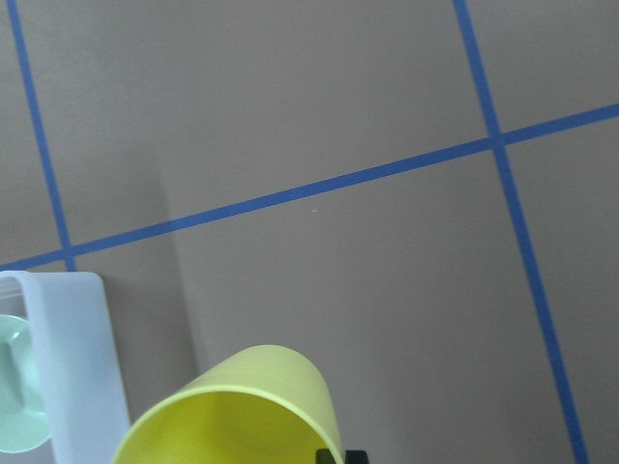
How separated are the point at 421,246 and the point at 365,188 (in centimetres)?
6.8

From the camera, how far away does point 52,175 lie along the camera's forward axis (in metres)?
0.429

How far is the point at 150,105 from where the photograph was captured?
1.358 ft

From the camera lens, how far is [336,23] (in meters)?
0.388

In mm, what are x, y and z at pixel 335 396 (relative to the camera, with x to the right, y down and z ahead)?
(22, 140, 388)

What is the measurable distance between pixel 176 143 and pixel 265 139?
83 mm

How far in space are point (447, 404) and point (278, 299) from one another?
167 millimetres

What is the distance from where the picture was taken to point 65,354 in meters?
0.356

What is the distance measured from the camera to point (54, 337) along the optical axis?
13.60 inches

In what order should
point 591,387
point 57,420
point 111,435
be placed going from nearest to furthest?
point 57,420
point 591,387
point 111,435

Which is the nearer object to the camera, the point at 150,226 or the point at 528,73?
the point at 528,73

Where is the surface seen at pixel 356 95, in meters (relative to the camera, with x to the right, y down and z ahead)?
(0.040, -0.120, 0.386)

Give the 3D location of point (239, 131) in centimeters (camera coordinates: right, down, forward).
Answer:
(-6.3, -9.2, 40.2)

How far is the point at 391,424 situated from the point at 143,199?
297mm

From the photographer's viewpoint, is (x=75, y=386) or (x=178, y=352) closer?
(x=75, y=386)

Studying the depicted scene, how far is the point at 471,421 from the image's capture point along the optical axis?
0.372 meters

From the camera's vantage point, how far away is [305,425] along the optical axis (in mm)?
227

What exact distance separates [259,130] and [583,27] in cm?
27.7

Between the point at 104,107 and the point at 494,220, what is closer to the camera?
the point at 494,220

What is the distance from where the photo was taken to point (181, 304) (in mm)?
411

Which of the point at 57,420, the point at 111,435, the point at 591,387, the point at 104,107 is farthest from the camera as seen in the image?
the point at 104,107

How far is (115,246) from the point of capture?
0.420 m
